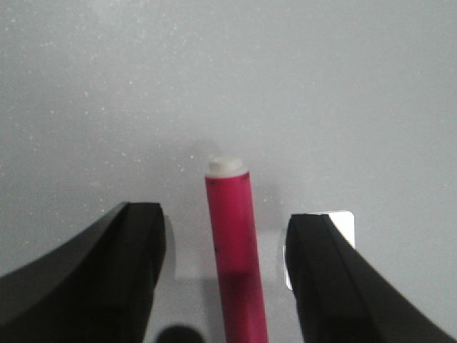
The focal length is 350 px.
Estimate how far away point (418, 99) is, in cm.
13.6
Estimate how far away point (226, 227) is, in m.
0.113
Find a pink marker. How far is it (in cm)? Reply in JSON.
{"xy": [227, 178], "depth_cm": 11.0}
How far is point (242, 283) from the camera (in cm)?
11.6
